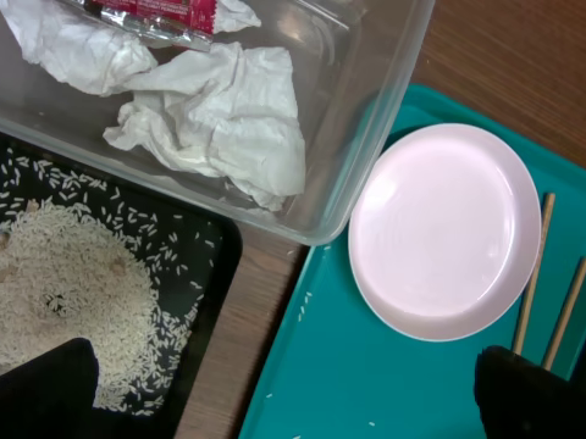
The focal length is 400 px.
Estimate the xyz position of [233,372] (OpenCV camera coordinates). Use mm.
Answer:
(-49, 127, 328)

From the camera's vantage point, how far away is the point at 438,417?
1.235 feet

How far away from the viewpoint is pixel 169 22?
237 millimetres

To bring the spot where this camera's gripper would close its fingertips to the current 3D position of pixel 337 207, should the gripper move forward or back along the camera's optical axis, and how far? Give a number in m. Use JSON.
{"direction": "forward", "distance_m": 0.138}

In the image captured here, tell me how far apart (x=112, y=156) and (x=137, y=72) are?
0.062 meters

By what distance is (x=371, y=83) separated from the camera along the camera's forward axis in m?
0.302

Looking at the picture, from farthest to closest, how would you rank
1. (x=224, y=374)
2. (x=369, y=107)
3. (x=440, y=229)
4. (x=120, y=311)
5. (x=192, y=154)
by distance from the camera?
1. (x=440, y=229)
2. (x=224, y=374)
3. (x=120, y=311)
4. (x=192, y=154)
5. (x=369, y=107)

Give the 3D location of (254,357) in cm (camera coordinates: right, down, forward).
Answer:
(-3.2, 11.6, 33.1)

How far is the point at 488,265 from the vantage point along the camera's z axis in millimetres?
370

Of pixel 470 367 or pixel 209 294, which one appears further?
pixel 470 367

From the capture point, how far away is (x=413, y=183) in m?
0.345

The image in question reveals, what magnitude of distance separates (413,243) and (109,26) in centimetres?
28.2

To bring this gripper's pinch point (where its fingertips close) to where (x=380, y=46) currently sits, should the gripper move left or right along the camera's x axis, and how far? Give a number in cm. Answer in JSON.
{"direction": "right", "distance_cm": 6.4}

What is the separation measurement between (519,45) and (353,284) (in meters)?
0.268

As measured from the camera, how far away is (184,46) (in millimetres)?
246

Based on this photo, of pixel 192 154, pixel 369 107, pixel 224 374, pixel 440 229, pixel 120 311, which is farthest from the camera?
pixel 440 229

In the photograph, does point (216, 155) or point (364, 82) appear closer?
point (216, 155)

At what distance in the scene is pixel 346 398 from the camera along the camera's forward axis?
351 millimetres

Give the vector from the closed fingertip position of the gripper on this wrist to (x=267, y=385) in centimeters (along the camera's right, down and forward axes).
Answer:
(-1.9, 10.5, 23.6)

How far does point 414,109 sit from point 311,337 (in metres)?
0.214

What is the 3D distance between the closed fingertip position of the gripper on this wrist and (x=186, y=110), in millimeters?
199

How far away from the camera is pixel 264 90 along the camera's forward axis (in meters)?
0.279

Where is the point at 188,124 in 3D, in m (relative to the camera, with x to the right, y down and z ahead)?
(-0.067, -0.061, 0.254)

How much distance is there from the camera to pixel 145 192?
29.5 centimetres

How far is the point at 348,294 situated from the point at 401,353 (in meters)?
0.078

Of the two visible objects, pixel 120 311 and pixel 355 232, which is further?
pixel 355 232

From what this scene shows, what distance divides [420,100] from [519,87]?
11.1 centimetres
